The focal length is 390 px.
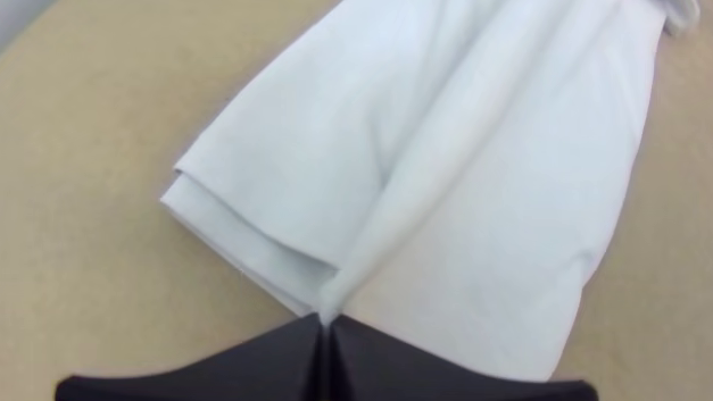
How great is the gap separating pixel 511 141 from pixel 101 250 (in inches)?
9.43

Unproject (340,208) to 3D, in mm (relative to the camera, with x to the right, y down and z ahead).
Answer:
(-7, 4, 185)

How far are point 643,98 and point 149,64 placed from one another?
36.7cm

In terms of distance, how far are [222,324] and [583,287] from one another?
198 millimetres

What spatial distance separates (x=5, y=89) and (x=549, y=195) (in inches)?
16.51

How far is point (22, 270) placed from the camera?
0.579 ft

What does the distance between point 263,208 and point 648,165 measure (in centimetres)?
26.6

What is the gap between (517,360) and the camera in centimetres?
17.3

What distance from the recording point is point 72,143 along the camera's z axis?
0.684ft

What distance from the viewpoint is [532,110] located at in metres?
0.216

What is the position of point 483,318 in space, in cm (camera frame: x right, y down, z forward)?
(6.3, 5.7, 17.8)

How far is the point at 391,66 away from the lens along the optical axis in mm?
219

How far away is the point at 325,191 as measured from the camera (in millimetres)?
189

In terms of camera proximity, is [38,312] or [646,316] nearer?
[38,312]

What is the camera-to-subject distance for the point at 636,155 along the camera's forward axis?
0.229 meters

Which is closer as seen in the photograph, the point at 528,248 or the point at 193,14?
the point at 528,248

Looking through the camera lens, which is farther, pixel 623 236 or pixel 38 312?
pixel 623 236

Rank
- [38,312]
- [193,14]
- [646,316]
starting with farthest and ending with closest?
[193,14], [646,316], [38,312]

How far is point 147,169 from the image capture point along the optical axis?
204 millimetres

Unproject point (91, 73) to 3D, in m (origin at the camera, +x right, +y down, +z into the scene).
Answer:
(-0.192, -0.098, 0.230)

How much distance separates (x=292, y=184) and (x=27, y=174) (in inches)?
7.62

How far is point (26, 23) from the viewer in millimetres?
267

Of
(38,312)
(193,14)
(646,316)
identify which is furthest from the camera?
(193,14)
